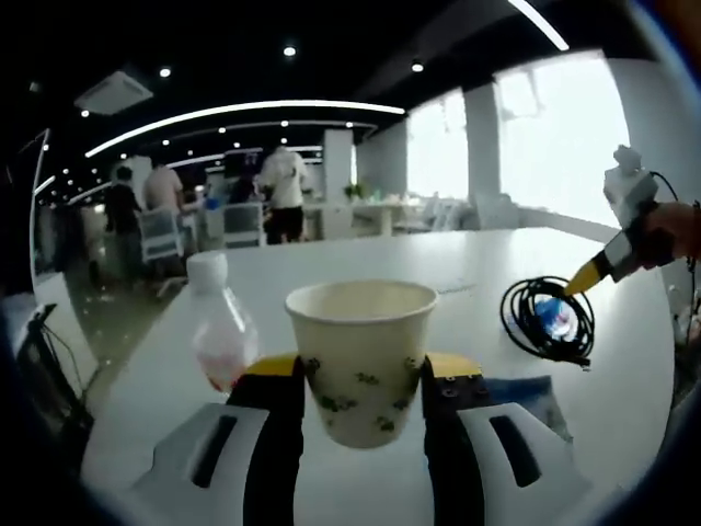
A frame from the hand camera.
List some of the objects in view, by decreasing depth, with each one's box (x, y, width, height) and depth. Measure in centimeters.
green potted plant: [344, 183, 22, 19], 359.1 cm
white office chair: [432, 201, 32, 30], 236.9 cm
white office chair: [222, 203, 43, 46], 206.0 cm
white office chair: [475, 194, 44, 36], 140.2 cm
clear plastic bottle: [187, 252, 73, 140], 14.0 cm

